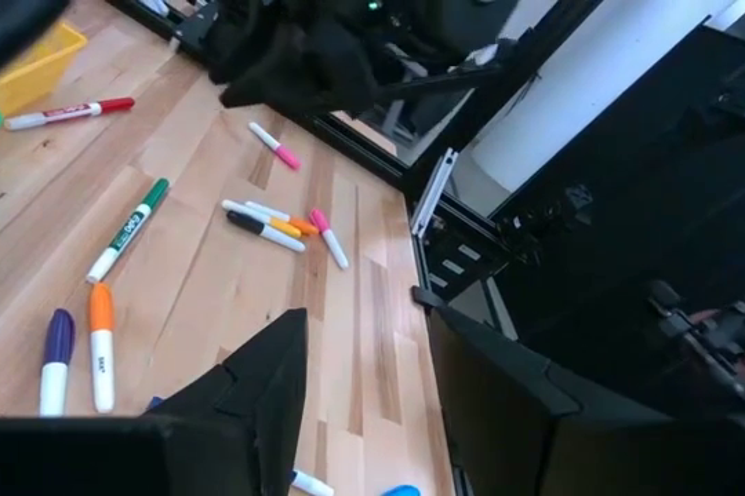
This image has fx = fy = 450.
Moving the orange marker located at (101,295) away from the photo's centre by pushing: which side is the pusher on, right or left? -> right
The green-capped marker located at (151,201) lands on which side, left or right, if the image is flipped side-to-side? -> right
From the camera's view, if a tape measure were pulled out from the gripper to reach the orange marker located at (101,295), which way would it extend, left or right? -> left
